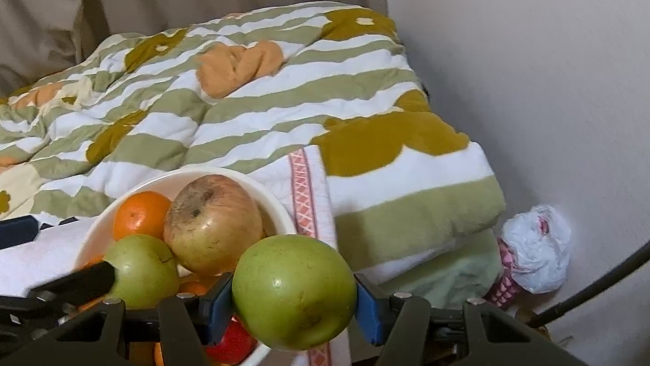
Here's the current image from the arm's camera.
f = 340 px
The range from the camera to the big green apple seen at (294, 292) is 11 centimetres.
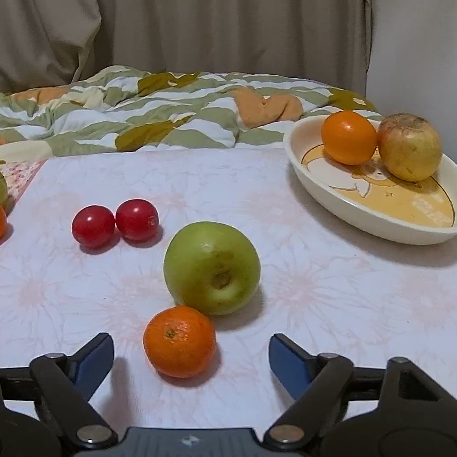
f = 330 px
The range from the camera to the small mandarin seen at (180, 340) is 15 centimetres.
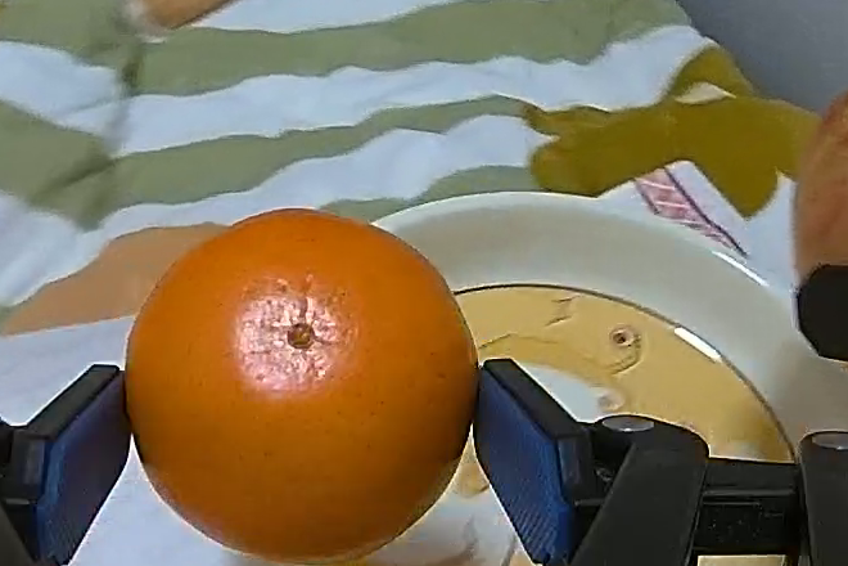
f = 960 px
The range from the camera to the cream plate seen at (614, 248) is 31 centimetres.
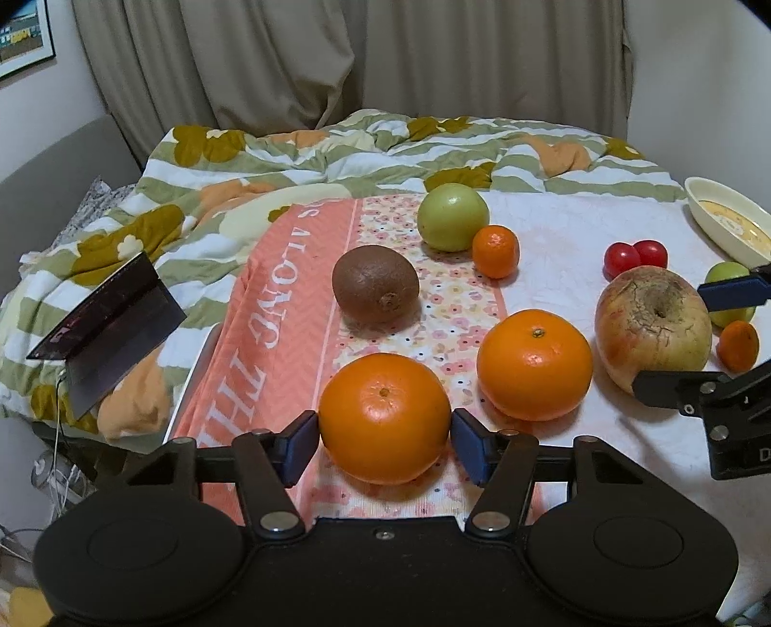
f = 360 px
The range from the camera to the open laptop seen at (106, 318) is 56 centimetres.
